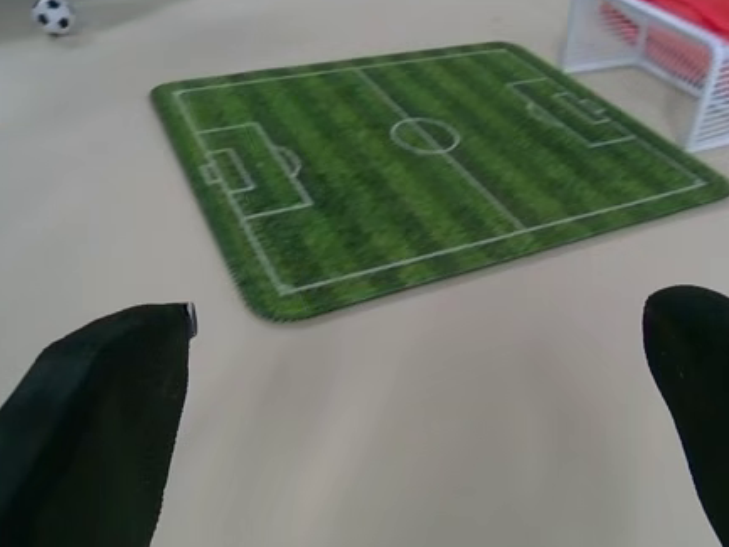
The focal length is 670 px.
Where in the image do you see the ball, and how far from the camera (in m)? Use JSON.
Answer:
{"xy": [54, 14], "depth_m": 0.415}

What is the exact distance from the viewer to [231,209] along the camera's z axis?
0.28m

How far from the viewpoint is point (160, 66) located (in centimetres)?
39.3

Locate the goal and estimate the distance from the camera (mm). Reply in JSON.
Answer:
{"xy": [672, 58], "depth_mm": 398}

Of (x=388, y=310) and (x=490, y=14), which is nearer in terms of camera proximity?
(x=388, y=310)

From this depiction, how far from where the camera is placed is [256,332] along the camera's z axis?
22.6 cm

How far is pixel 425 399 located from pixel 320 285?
2.49 inches

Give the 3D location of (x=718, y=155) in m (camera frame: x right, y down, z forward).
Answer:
(0.183, -0.061, 0.334)

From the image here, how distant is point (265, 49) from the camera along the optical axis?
41.8 cm

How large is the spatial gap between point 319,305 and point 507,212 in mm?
99

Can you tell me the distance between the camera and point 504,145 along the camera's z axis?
13.08 inches

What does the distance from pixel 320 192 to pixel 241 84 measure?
118mm

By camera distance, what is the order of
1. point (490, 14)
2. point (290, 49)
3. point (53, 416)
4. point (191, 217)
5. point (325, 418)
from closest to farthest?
point (53, 416) → point (325, 418) → point (191, 217) → point (290, 49) → point (490, 14)

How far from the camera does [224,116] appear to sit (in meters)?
0.34

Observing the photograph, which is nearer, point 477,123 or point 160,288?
point 160,288

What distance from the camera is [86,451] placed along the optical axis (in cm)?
6.8

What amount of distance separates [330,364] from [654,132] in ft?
0.78

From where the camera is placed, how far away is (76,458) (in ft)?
0.22

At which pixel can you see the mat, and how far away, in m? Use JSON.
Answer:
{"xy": [431, 164], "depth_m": 0.316}

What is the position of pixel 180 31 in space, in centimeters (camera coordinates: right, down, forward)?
(-11.9, -15.7, 43.7)
